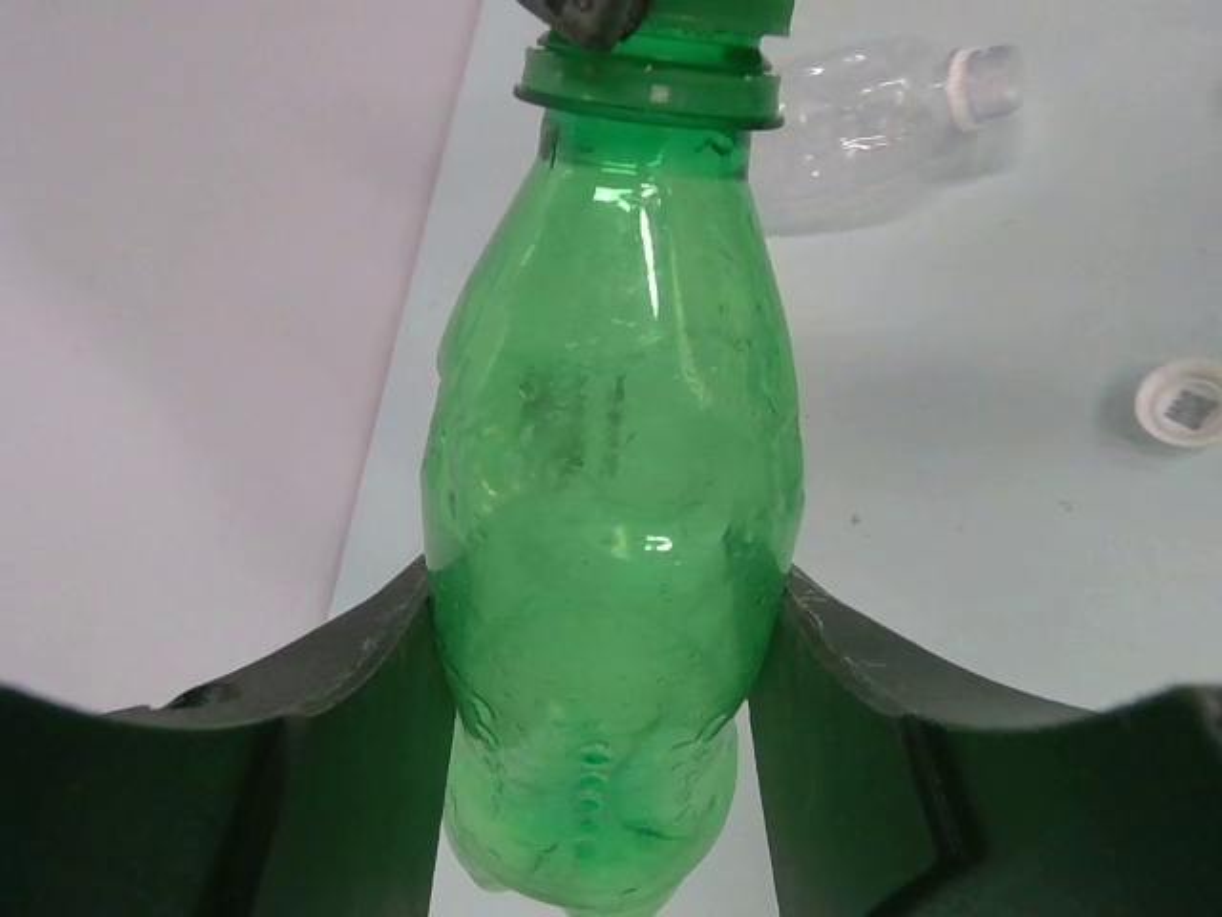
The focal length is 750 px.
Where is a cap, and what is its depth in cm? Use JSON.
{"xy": [1180, 392], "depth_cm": 26.4}
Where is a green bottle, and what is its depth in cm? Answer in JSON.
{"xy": [613, 463], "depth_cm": 9.0}
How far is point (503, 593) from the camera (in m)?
0.10
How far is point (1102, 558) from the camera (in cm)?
27.2
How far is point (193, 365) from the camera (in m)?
0.55
